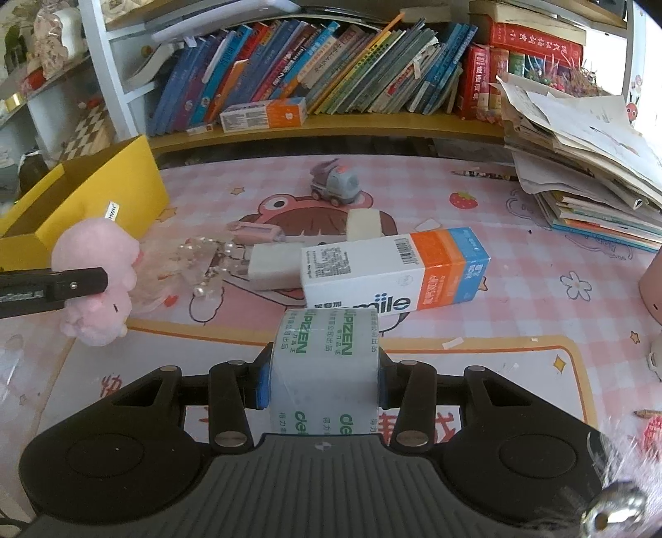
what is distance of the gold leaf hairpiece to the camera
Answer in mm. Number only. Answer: no gold leaf hairpiece in this image
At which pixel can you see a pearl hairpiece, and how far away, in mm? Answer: <199, 257>, 328 mm
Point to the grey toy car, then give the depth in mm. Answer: <335, 186>, 348 mm
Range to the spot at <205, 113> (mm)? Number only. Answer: 521
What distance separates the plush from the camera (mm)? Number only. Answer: 192
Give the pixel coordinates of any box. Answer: <124, 182>
